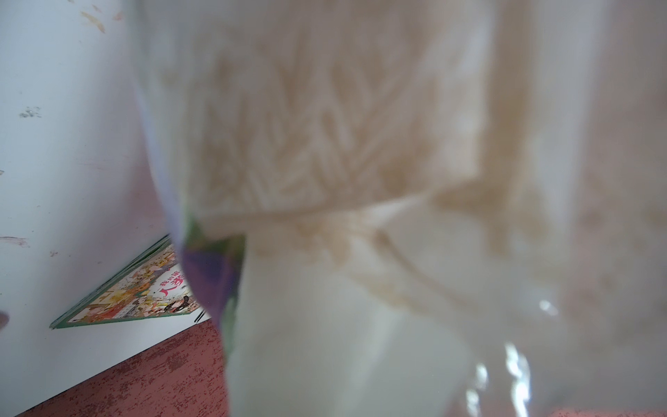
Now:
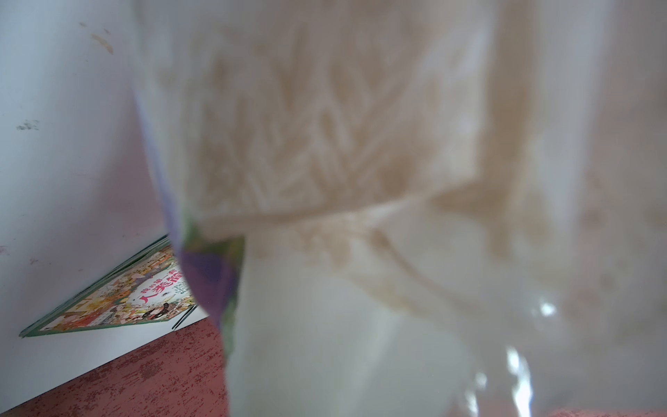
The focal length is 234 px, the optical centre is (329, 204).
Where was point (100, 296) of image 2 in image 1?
[121, 288]
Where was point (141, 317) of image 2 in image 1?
[163, 310]
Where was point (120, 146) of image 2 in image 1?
[123, 133]
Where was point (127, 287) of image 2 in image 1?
[146, 279]
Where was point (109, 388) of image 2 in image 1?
[140, 379]
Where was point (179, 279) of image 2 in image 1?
hidden
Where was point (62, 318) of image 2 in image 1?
[87, 310]
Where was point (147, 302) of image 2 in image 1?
[168, 295]
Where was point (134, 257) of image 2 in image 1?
[149, 249]
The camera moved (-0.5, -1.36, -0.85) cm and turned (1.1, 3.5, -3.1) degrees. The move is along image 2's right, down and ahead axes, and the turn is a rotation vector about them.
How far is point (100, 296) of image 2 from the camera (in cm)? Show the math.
Match in image 1: (121, 288)
Lens distortion: small
With the camera's turn undone = (121, 288) rotated by (-1.1, -3.5, 3.1) degrees = (88, 286)
Shift in x = 88 − 100 = -12 px
Pixels from centre = 88 − 329 = -241 px
Depth = (focal length × move right − pixels from centre × move ahead) / shift = (234 × (-0.5) − (-241) × (-0.85)) / (-12) = (-117 − 204.85) / (-12) = -321.85 / (-12) = 26.8 cm
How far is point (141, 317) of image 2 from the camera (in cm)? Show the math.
Match in image 1: (163, 310)
Lens distortion: small, but non-square pixels can throw off triangulation
Depth ≈ 36.8 cm
